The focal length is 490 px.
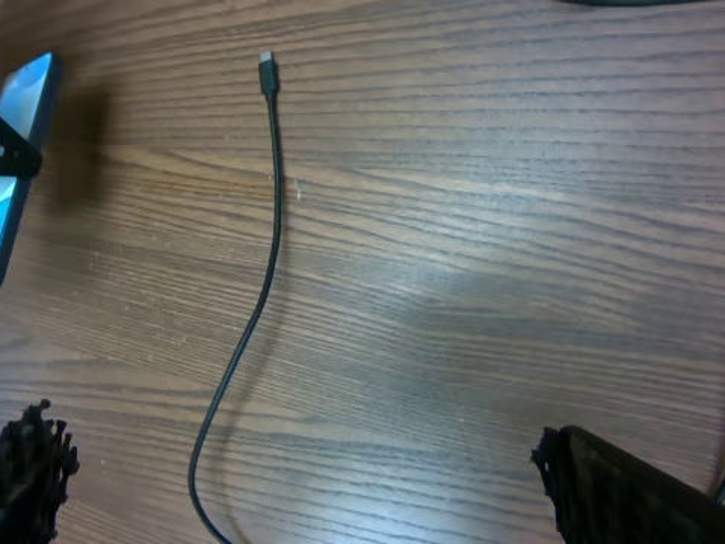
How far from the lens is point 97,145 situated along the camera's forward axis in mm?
355

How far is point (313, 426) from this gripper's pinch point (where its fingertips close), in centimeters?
24.0

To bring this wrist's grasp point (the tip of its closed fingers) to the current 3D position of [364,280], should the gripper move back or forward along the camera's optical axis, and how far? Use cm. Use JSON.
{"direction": "forward", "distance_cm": 21.7}

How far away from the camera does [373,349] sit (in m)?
0.312

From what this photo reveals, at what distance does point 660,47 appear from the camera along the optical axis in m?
0.270

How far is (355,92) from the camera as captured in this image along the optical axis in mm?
308

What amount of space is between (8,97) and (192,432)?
0.260 m

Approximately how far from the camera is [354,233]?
31.2 centimetres

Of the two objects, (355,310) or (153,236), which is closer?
(355,310)

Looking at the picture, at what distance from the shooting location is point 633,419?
0.280 meters

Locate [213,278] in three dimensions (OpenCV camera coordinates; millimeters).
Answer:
(-104, 5, 335)

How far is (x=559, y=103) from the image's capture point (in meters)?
0.282

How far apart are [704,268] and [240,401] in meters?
0.283

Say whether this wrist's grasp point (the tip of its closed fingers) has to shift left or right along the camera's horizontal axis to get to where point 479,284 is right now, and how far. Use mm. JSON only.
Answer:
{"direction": "right", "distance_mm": 77}

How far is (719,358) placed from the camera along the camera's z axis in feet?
0.886

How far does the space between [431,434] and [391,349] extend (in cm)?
5.7

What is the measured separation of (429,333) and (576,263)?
9.0 cm

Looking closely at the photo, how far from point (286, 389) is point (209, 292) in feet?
0.282

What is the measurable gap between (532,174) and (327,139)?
0.125m

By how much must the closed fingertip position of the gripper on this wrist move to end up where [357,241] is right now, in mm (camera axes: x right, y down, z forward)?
(6, -54, 217)

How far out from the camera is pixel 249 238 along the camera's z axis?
32.8 cm

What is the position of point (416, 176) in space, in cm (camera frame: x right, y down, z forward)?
(3.2, -5.8, 30.2)

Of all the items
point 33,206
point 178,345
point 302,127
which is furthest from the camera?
point 33,206

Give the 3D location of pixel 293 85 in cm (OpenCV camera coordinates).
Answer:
(-4.5, -12.2, 31.7)

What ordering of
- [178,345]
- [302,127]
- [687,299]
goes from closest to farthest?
1. [687,299]
2. [302,127]
3. [178,345]

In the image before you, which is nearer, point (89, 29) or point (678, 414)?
point (678, 414)

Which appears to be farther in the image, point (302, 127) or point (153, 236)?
point (153, 236)
